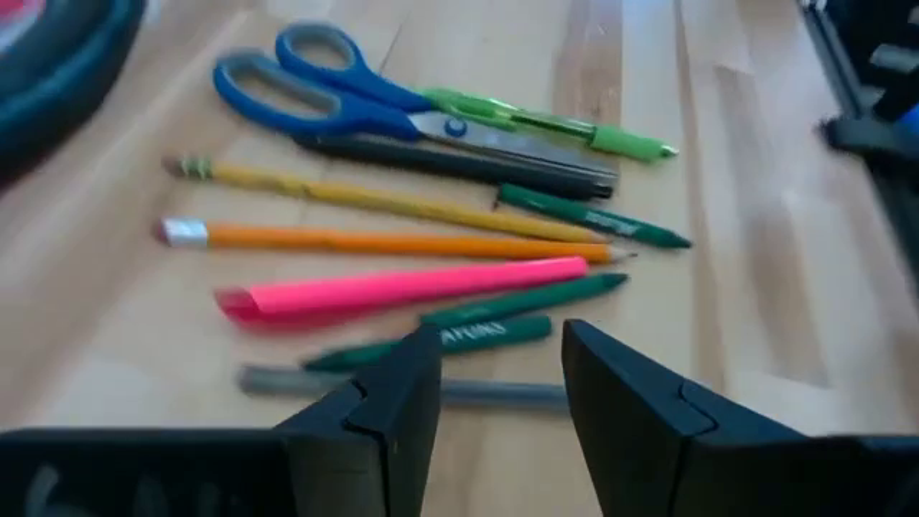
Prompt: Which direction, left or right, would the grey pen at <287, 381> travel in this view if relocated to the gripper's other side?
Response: Right

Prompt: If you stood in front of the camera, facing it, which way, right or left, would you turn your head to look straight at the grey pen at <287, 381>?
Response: Right

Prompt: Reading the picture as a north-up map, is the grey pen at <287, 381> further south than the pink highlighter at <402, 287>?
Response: Yes

